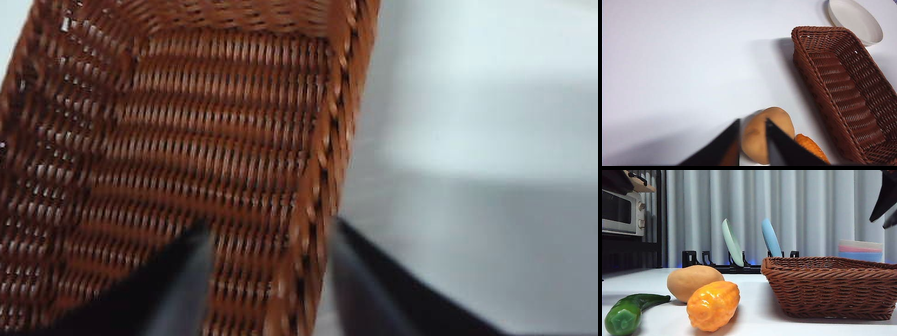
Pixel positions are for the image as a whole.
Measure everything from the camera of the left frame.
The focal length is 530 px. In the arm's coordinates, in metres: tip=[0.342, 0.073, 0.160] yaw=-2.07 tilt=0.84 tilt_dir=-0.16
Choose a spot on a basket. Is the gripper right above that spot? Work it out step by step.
Basket: pixel (179, 96)
Where the gripper would land: (369, 291)
Error right in the image ~ -0.101 m
Error up in the image ~ 0.111 m
Image right, in the arm's axes = (cos(yaw), sin(yaw)) = (cos(-2.07), sin(-2.07)) = (-0.479, -0.878)
Image up, in the arm's axes = (-sin(yaw), cos(yaw)) = (0.878, -0.479)
Move = error right * image right + error up * image up = -0.101 * (-0.479, -0.878) + 0.111 * (0.878, -0.479) = (0.146, 0.036) m
Goal = tip + move = (0.342, 0.073) + (0.146, 0.036) = (0.488, 0.109) m
Distance to move = sqrt(0.146**2 + 0.036**2) = 0.150 m
Lined up (within 0.02 m)? 0.150 >= 0.02, so no
